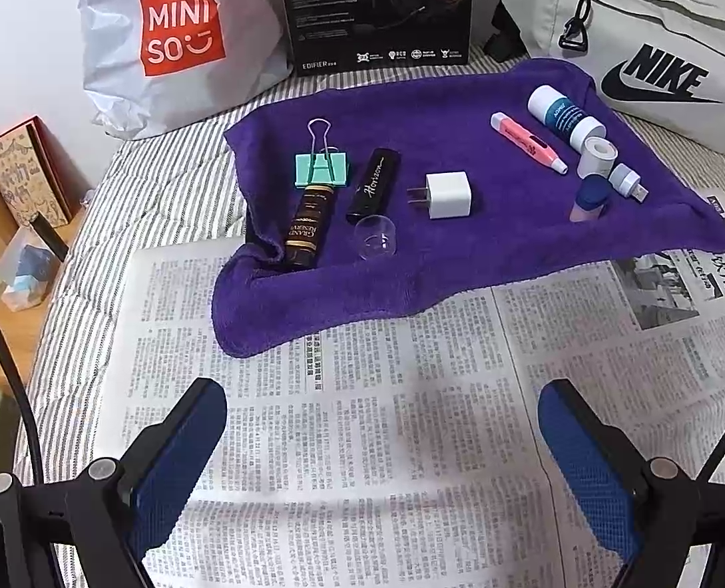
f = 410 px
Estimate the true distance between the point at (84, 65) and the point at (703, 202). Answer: 0.614 metres
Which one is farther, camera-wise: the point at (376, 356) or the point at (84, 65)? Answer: The point at (84, 65)
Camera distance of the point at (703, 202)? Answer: 0.229 metres
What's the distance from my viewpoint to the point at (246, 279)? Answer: 0.235 metres
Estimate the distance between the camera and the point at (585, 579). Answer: 0.151 metres
